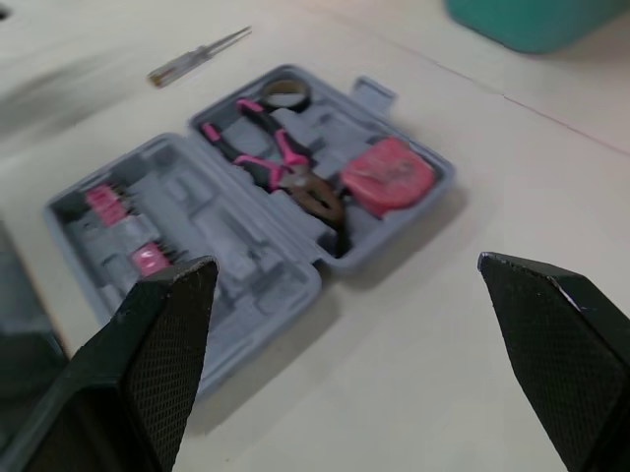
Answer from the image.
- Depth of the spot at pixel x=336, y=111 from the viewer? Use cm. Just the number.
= 33.2
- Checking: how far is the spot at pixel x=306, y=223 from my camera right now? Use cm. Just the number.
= 26.1
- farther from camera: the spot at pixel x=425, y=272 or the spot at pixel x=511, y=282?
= spot at pixel x=425, y=272
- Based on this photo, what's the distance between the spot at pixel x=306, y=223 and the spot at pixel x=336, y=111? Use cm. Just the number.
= 12.4
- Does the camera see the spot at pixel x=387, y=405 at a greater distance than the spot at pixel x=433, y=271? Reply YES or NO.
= NO
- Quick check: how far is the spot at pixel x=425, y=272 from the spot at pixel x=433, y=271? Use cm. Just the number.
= 0.5
